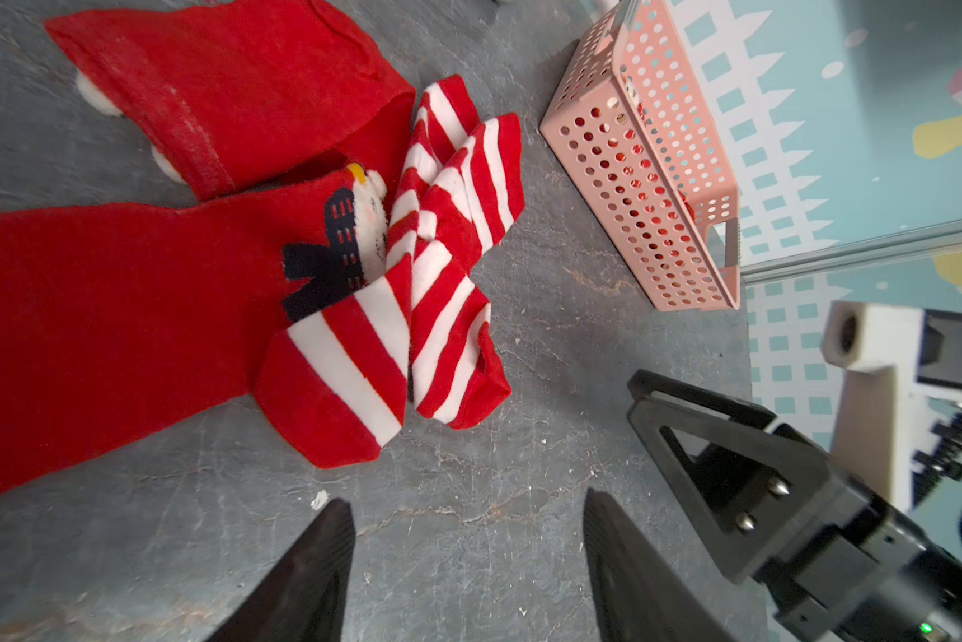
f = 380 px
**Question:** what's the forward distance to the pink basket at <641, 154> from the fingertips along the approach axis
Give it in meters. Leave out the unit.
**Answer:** 0.279

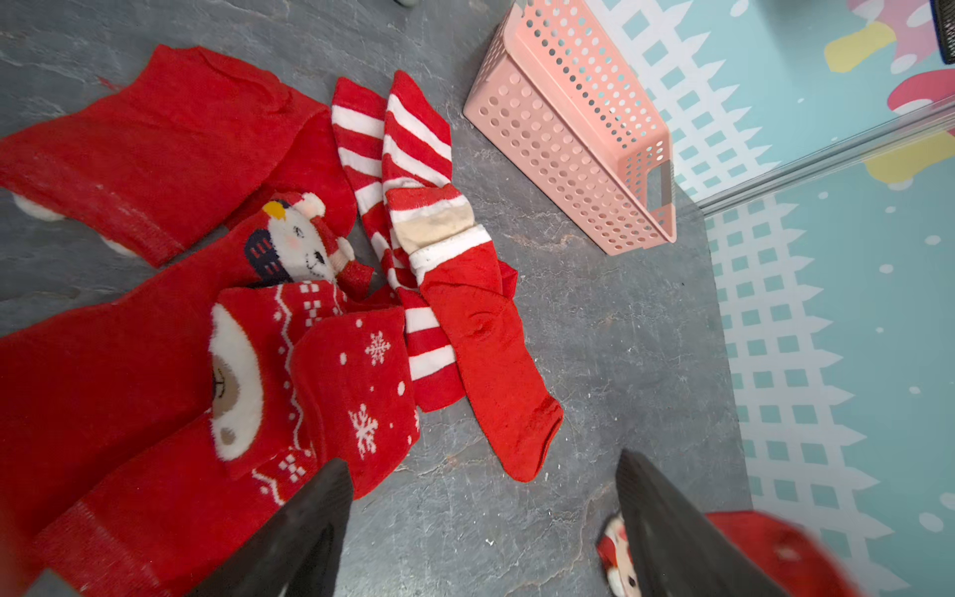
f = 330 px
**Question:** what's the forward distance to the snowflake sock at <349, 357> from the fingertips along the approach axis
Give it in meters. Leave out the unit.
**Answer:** 0.075

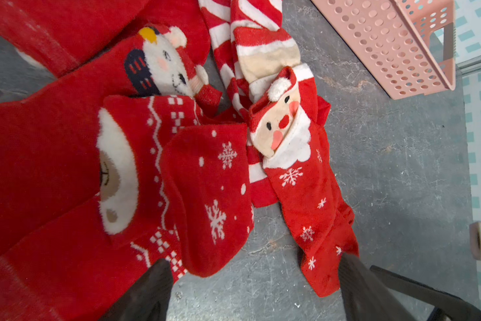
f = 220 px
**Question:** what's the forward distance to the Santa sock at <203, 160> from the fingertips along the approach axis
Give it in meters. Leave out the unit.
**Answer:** 0.053

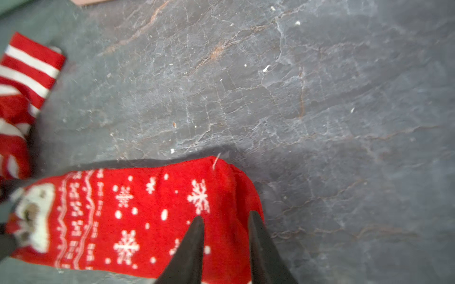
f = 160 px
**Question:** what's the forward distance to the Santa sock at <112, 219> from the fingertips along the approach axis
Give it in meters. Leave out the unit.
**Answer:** 0.035

